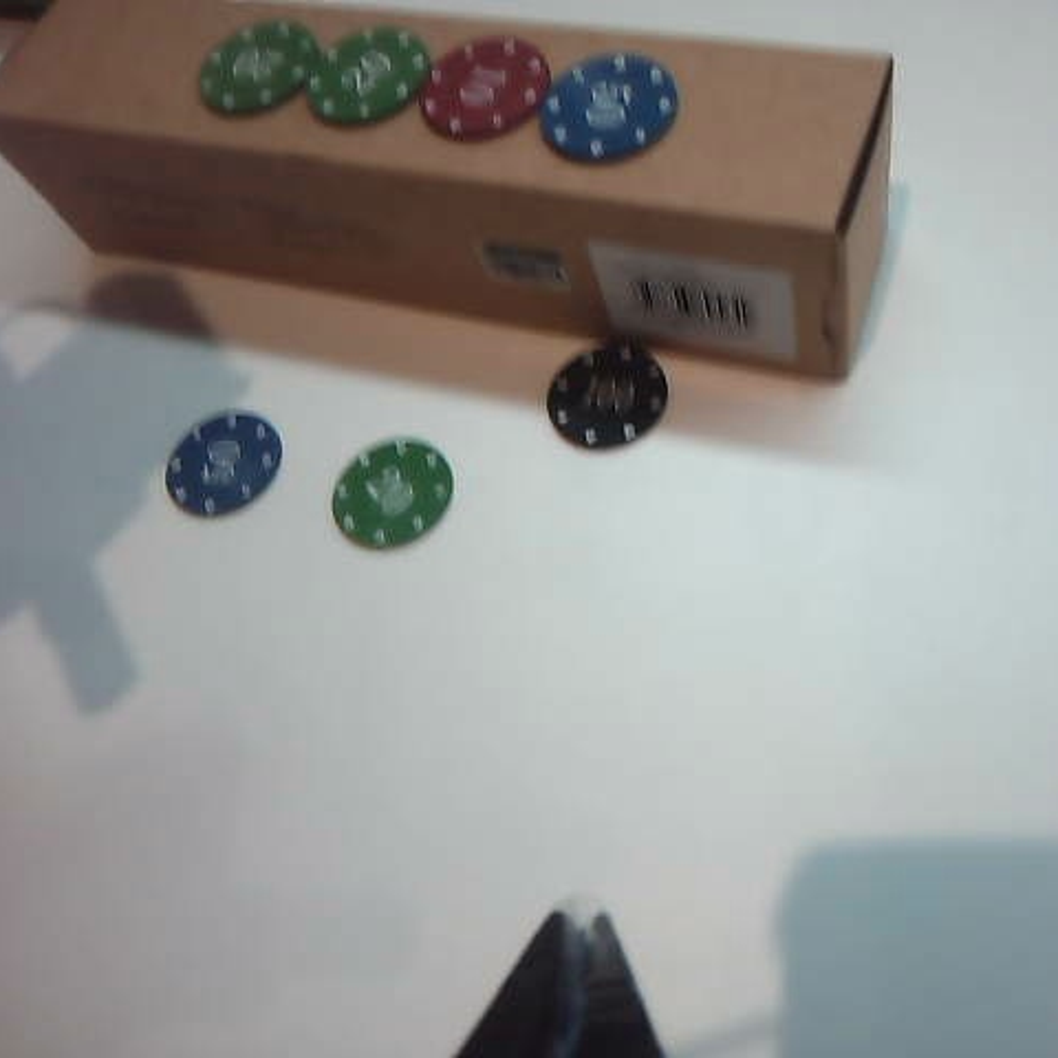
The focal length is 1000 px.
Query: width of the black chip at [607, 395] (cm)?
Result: 4 centimeters
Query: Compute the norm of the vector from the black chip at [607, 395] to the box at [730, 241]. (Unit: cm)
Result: 7 centimeters
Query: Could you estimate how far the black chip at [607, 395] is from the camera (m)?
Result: 0.32 meters
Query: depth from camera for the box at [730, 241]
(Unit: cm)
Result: 27 centimeters
